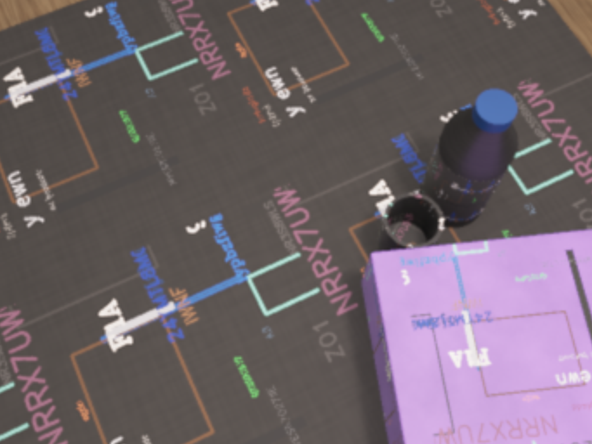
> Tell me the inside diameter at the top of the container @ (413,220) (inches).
1.7 in
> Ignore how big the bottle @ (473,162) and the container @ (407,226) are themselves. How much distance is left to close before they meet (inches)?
0.5 in
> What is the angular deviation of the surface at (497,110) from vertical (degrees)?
90 deg
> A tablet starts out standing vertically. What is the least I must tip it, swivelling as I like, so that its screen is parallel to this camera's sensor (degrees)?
67 deg
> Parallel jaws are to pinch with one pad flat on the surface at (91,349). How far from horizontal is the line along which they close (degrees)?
90 deg
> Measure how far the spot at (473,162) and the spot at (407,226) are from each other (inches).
4.7 in
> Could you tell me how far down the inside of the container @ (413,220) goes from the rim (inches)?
2.1 in
